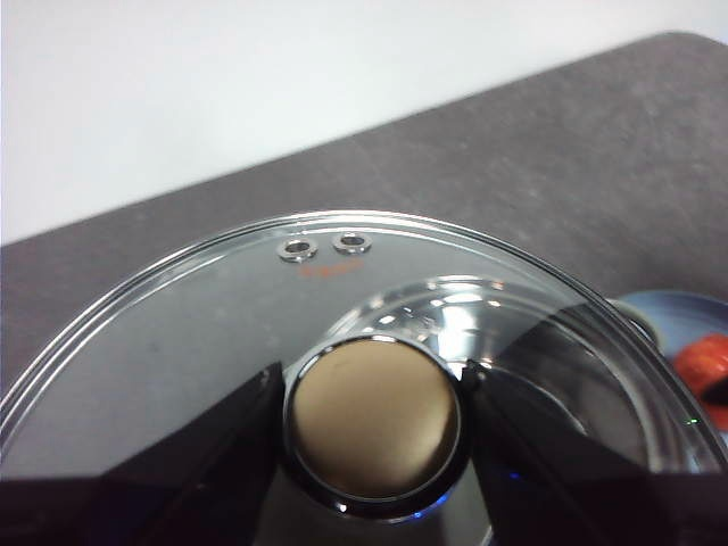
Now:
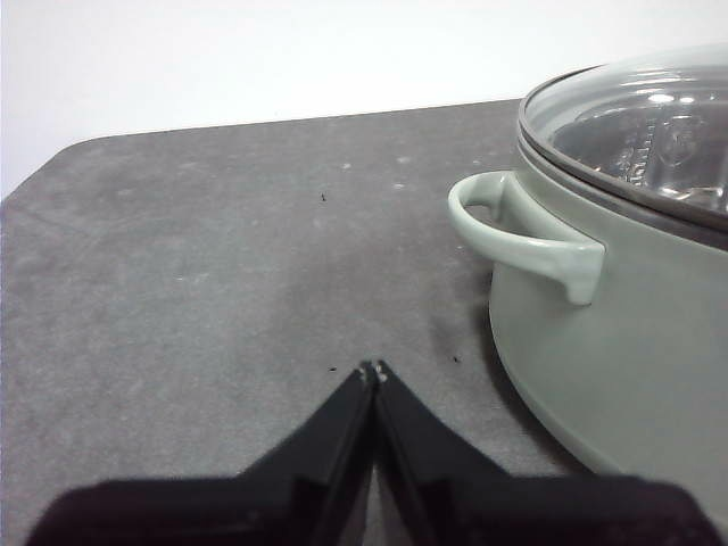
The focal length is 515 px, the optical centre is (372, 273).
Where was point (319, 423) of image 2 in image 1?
on the gripper
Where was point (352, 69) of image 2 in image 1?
[148, 161]
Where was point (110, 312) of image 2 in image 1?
out of view
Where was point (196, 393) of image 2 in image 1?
out of view
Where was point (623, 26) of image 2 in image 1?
[393, 70]
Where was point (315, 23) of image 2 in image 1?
[95, 130]
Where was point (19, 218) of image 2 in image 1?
out of view
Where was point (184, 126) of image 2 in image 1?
out of view
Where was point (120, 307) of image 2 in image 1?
out of view
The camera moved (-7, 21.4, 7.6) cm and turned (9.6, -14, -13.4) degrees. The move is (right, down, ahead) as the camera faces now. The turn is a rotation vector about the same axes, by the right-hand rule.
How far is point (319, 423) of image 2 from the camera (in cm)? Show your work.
Match in image 1: it moves with the camera, so can't triangulate
Depth by eye ≈ 9.6 cm
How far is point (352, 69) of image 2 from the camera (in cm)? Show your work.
Match in image 1: (148, 161)
Lens distortion: small
With the camera's turn undone = (148, 161) rotated by (-9.6, 14, 13.4) degrees = (308, 223)
Parallax in y = 223 - 69 = 154 px
Pixels from centre = 223 - 273 = -50 px
Depth = (focal length · move down - pixels from centre · move ahead) / parallax = (515 · 21.4 - (-50) · 7.6) / 154 = (11021 - (-380)) / 154 = 11401 / 154 = 74.0 cm
